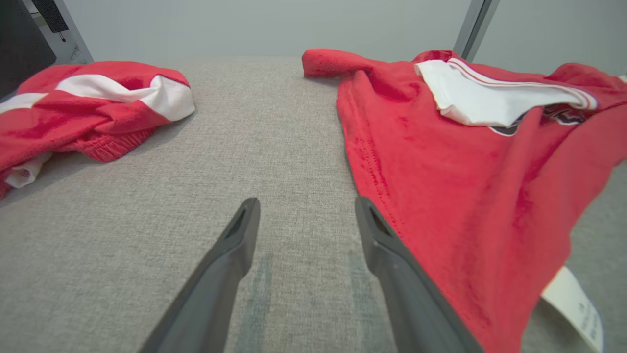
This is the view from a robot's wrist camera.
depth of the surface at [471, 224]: 13 cm
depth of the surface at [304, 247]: 13 cm
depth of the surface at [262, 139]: 19 cm
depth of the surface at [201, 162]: 18 cm
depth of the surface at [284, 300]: 12 cm
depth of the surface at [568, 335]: 11 cm
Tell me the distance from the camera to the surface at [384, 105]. 22 cm
